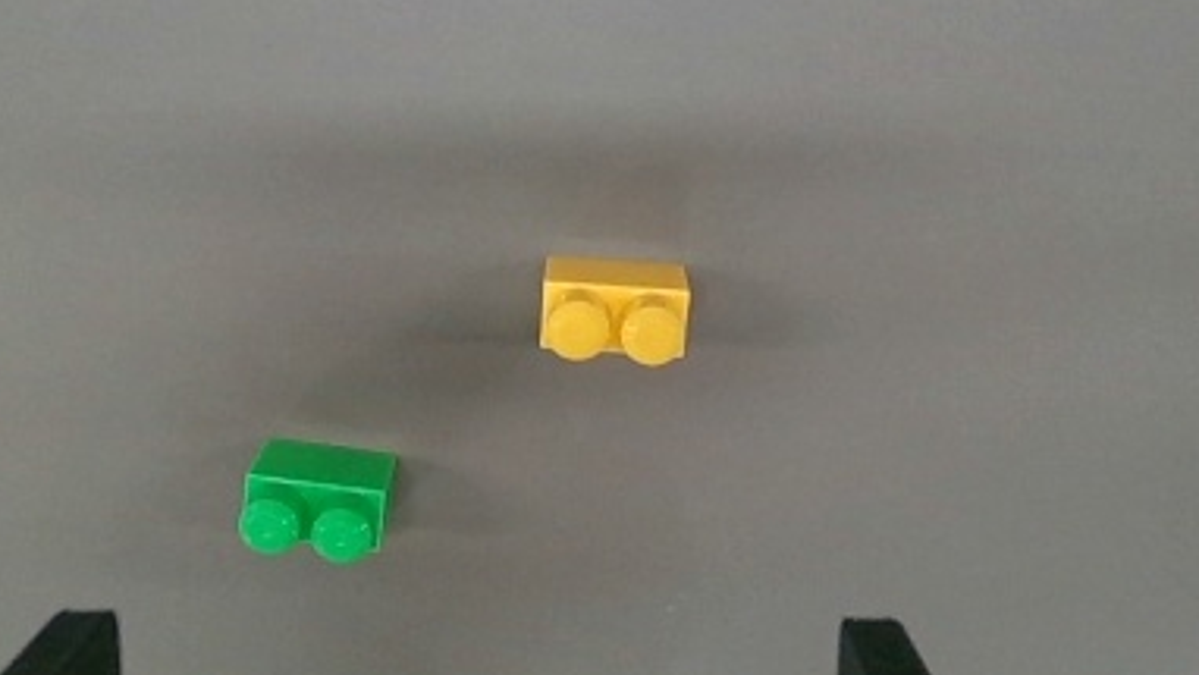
* **the green two-stud brick width, estimated:** 6.3 centimetres
